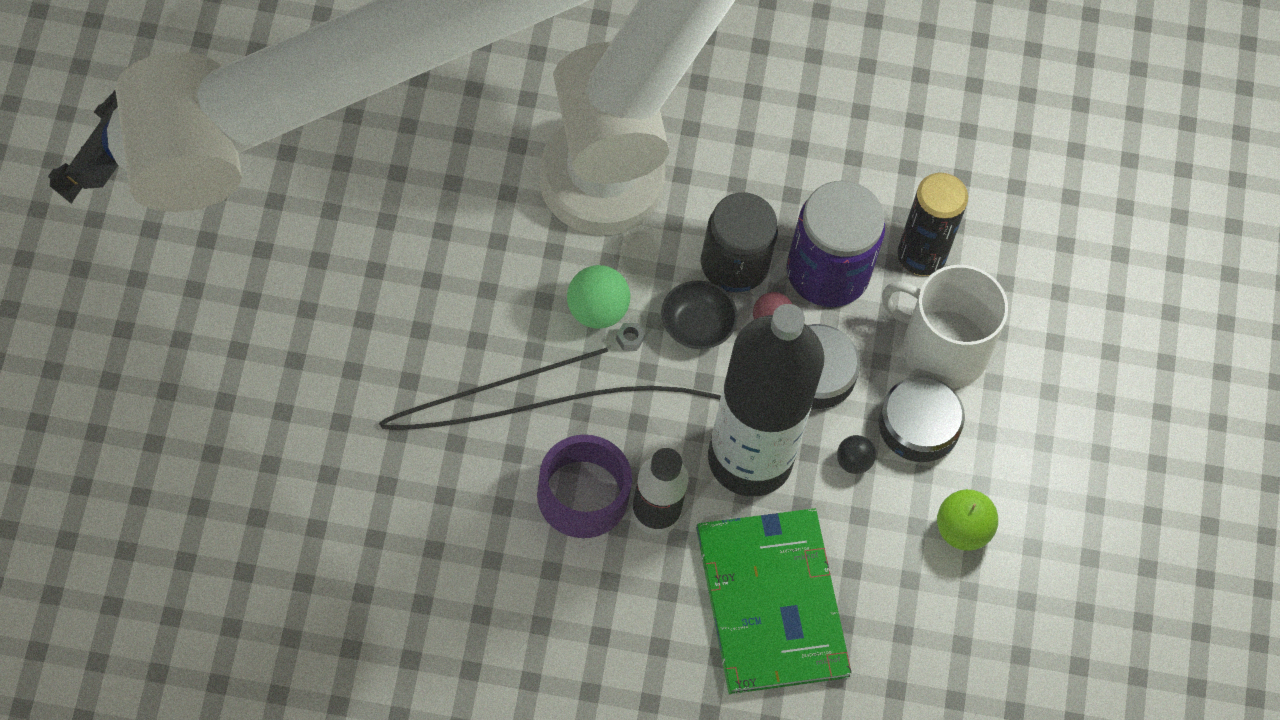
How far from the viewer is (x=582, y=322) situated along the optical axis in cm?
306.8

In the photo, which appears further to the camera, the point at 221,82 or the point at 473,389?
the point at 473,389

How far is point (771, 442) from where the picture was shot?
2911mm

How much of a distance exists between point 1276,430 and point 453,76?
94.9cm

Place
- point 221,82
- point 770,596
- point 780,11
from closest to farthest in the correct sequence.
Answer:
point 221,82 < point 770,596 < point 780,11

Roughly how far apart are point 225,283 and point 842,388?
0.645 m

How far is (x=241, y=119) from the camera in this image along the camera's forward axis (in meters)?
2.681

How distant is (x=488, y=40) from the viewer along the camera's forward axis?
8.882 feet

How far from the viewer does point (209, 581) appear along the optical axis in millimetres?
2939

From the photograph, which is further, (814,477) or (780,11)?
(780,11)

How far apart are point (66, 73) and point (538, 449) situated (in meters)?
0.661

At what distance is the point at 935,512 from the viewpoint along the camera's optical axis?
3.036 meters

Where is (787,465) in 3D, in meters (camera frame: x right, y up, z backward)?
(0.147, -0.105, -2.989)

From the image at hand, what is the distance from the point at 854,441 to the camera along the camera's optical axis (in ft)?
9.913

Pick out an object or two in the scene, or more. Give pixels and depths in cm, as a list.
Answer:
- jar (836,244): 302.3 cm

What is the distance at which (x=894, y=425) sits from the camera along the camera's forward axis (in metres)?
3.037

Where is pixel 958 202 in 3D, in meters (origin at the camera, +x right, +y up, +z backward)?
(0.324, 0.160, -3.045)

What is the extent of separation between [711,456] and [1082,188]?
1.748 feet
